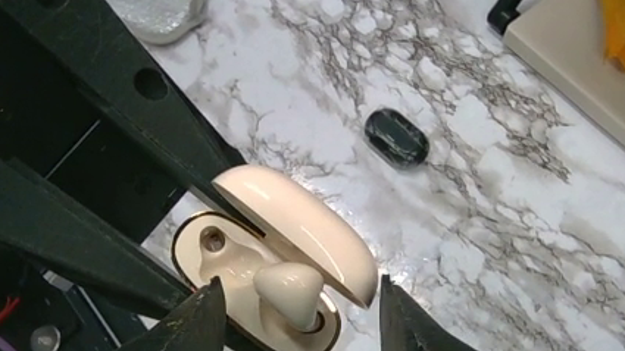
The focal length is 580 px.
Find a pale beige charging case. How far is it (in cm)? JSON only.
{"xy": [306, 232], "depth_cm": 14.6}
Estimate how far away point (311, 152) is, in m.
0.565
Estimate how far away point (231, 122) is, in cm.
58.8
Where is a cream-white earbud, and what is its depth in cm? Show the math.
Pixel: (288, 287)
Endpoints: (268, 265), (317, 310)
Apparent size = √((317 − 268)² + (310 − 265)²) = 67 px
True size ≈ 1.7 cm
Distance = focal length × true size / apparent size = 580 × 1.7 / 67 = 14.7 cm
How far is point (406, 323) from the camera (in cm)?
10.9
